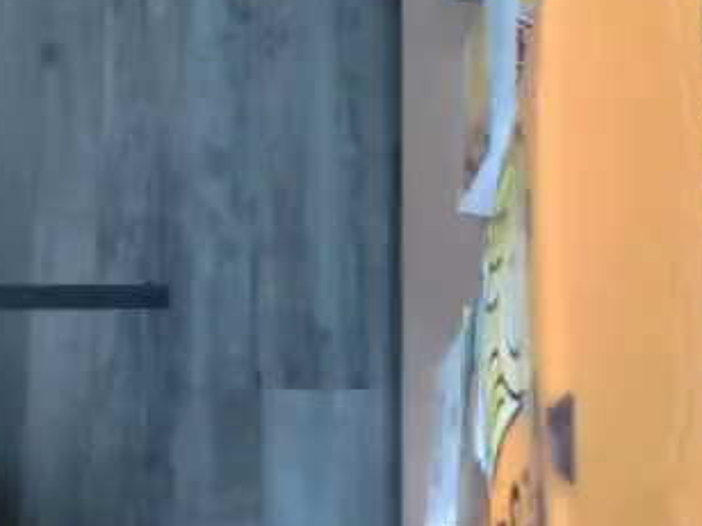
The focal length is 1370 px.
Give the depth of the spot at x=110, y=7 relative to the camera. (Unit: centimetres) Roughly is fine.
approx. 114 cm
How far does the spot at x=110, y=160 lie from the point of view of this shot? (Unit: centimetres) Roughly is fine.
approx. 110 cm
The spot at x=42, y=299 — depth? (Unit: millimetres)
approx. 1060 mm
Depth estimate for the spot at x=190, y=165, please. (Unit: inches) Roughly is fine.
approx. 43 in
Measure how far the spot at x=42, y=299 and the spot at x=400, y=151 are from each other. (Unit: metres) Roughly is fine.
approx. 0.30 m
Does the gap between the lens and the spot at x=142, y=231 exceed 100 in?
no
